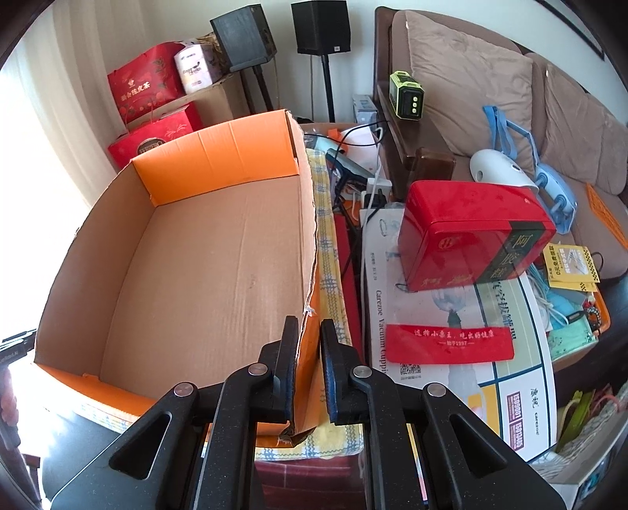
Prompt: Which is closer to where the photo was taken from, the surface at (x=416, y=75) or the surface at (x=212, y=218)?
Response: surface at (x=212, y=218)

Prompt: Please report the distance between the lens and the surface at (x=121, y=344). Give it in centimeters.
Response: 19.1

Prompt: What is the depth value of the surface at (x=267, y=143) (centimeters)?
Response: 27.0

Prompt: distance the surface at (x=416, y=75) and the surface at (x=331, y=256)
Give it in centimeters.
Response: 73.3

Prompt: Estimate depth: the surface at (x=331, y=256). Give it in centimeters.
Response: 22.9

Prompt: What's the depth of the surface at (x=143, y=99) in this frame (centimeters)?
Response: 49.7

